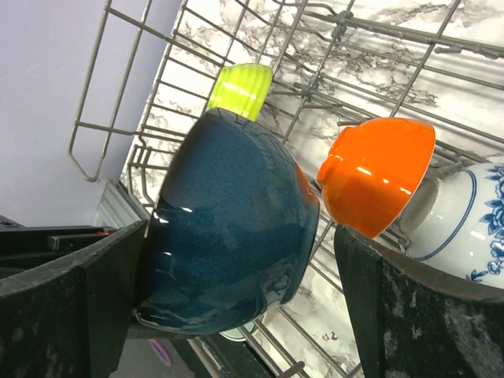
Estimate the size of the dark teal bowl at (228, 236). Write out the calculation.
Actual size ≈ 10.2 cm
Opposite edges: (199, 334), (266, 131)
Size in pixels = √((266 − 199)² + (334 − 131)²) = 214 px
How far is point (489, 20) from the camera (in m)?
0.296
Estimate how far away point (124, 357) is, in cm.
65.3
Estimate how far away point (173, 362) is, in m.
0.552
